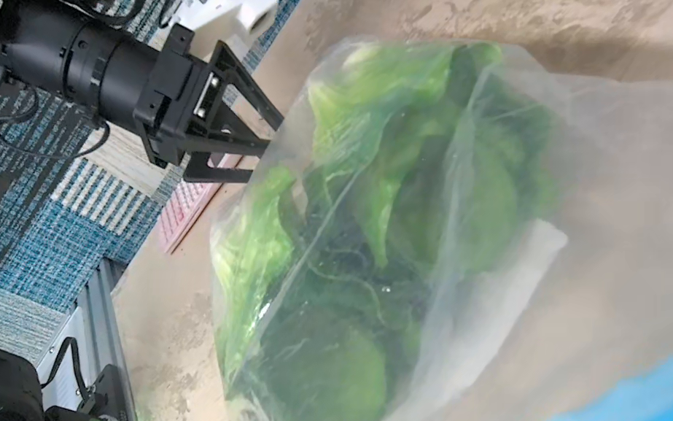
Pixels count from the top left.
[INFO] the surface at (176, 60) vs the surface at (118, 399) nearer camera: the surface at (176, 60)
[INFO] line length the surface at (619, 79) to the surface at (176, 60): 254mm
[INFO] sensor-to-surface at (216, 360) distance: 405mm
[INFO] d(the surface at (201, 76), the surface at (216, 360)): 217mm
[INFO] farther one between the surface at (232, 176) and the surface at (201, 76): the surface at (232, 176)
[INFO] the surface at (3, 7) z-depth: 311mm
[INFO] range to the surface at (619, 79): 281mm
